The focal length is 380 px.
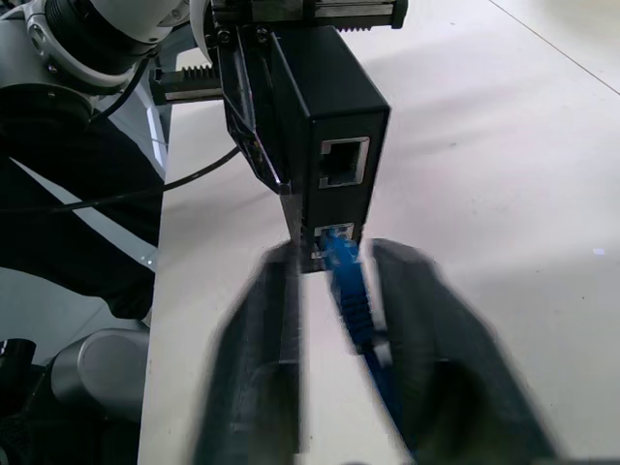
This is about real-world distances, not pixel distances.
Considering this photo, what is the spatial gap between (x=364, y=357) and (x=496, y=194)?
0.717 ft

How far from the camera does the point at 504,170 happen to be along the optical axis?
0.271 metres

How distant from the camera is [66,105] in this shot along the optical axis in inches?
9.19

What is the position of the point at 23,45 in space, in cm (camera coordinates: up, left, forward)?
(10.7, 16.1, 21.7)

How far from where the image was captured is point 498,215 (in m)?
0.249

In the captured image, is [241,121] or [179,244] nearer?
[241,121]

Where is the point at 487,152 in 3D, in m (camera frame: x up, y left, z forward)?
(0.059, -0.136, 0.284)

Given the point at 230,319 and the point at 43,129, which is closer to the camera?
the point at 230,319

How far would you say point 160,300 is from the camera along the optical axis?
267 mm

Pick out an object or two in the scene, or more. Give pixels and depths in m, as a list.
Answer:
- blue plug (339, 254): 0.092 m

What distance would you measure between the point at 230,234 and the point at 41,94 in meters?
0.144

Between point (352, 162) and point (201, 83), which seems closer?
point (352, 162)

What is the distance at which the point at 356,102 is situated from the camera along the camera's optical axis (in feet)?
0.278

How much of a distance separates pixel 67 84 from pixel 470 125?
0.286m

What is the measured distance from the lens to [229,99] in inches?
4.29

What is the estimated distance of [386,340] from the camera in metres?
0.073

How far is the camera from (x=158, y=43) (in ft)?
0.738

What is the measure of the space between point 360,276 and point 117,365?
0.362 meters
